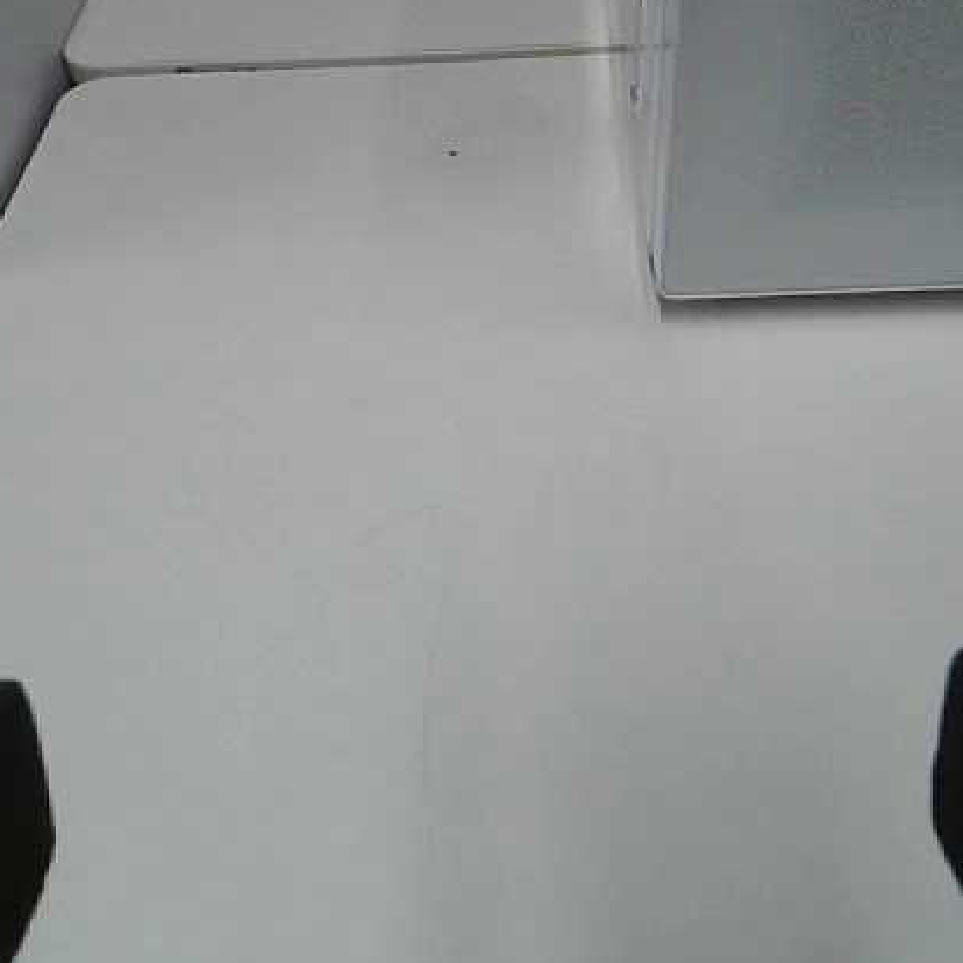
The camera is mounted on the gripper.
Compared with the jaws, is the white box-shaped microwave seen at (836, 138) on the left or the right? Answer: right
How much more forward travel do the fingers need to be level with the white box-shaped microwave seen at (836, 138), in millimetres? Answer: 375
